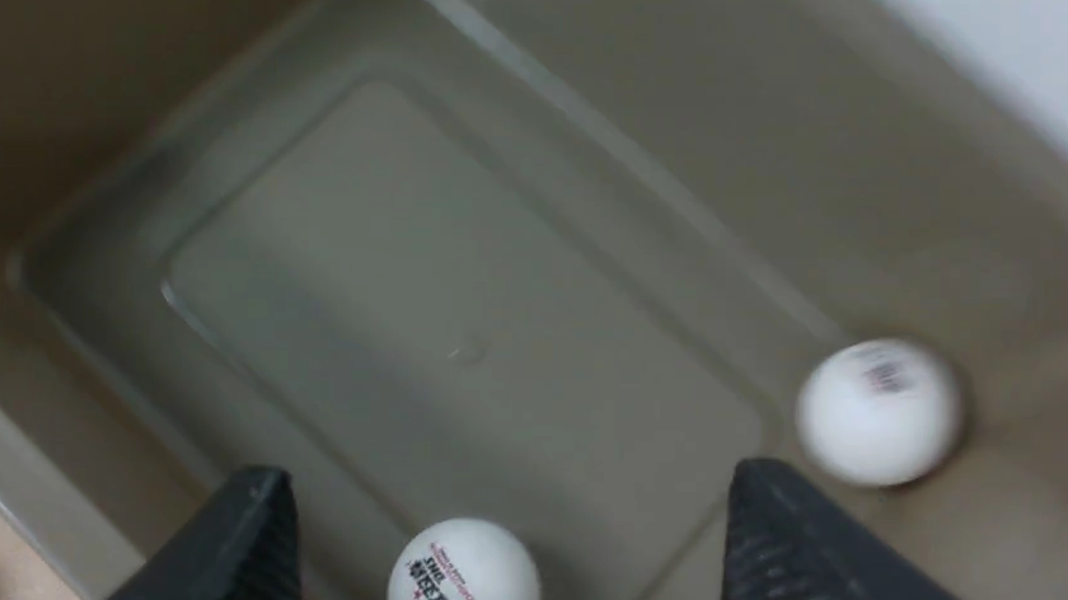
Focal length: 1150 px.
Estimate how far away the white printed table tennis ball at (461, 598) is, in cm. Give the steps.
Physical size ≈ 3.9 cm
Edges: (388, 598), (540, 598)
Size in the image = 540 - 388 = 152 px
Distance from the camera = focal length × physical size / size in the image = 1150 × 3.9 / 152 = 29.5 cm
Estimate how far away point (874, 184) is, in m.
0.313
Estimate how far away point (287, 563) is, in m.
0.111
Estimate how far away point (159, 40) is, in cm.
34.4
